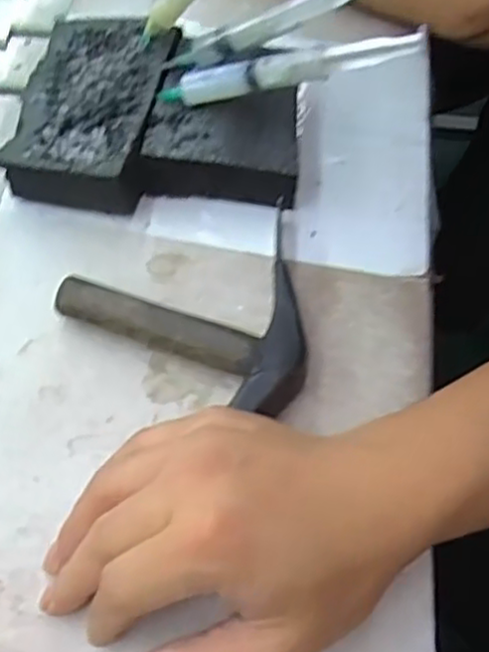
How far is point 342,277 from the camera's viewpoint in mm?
393

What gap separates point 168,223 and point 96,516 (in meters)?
0.183

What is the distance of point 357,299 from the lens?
1.270 ft

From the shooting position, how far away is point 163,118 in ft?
1.318

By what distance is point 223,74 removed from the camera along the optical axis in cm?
39.5

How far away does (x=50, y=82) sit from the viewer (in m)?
0.423

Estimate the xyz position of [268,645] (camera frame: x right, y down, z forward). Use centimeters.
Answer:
(0.9, 11.8, 26.2)

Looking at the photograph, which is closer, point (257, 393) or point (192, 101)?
point (257, 393)

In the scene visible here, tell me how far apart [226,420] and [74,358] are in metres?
0.113

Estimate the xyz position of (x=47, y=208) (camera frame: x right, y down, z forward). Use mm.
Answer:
(-117, -70, 413)

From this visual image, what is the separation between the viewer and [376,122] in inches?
17.09

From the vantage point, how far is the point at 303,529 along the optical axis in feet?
0.854

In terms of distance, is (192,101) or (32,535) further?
(192,101)

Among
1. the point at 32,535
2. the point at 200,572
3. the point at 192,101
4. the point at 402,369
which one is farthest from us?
the point at 192,101

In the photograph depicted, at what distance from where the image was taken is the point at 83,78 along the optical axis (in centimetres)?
42.8

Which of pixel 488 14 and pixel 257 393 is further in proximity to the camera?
pixel 488 14

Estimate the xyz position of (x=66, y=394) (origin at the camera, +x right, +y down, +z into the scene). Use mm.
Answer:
(-92, 35, 361)

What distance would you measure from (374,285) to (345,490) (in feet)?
0.481

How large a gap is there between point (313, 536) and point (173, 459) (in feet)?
0.201

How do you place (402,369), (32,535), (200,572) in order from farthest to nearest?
1. (402,369)
2. (32,535)
3. (200,572)

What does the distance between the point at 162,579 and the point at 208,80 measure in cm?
27.2

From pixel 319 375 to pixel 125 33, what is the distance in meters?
0.248

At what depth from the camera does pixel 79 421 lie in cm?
35.4
